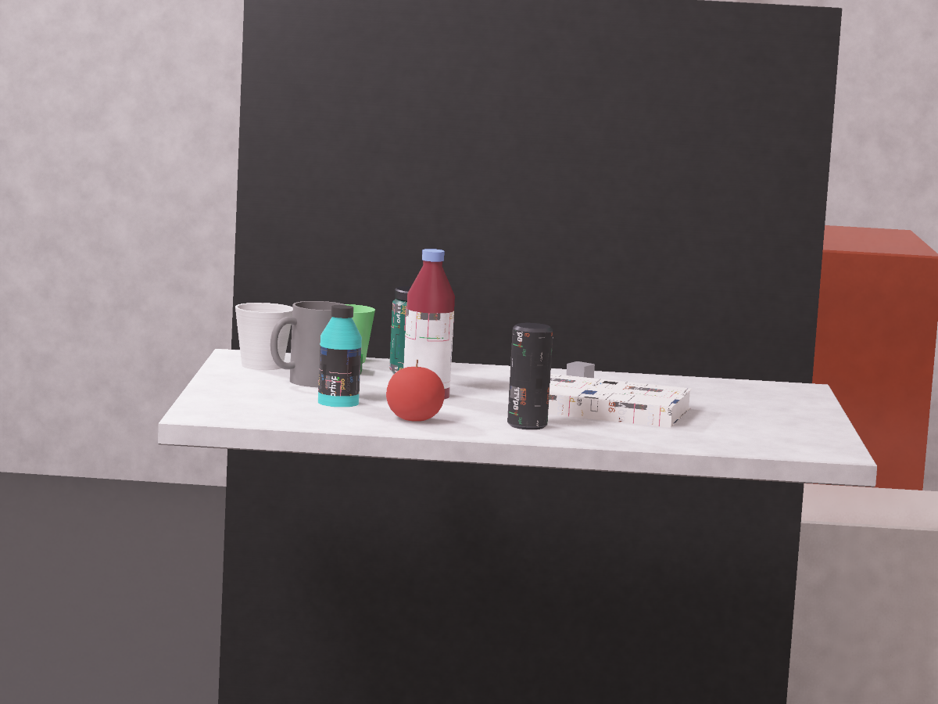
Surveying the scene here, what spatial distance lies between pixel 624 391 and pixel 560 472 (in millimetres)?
637

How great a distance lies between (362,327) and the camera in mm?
3553

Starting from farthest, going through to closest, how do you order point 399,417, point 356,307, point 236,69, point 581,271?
point 236,69
point 581,271
point 356,307
point 399,417

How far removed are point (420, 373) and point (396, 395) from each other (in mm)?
42

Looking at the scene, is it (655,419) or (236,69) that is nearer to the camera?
(655,419)

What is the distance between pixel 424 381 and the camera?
316.0 cm

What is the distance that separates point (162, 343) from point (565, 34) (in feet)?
8.60

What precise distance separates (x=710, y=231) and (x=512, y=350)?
786 mm

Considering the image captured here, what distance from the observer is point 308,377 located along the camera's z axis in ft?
11.09

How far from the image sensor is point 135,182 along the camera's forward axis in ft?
20.18

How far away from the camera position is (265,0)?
150.46 inches

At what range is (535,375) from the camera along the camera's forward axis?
10.373 feet

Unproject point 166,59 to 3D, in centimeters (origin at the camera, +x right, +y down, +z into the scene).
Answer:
(-75.8, -73.3, 609.0)

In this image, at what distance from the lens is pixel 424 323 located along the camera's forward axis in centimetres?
331.5

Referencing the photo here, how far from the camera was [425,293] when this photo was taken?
3.31 meters

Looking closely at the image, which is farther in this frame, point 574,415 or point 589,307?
point 589,307

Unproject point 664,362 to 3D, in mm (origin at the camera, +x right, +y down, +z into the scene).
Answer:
(313, 17, 3904)

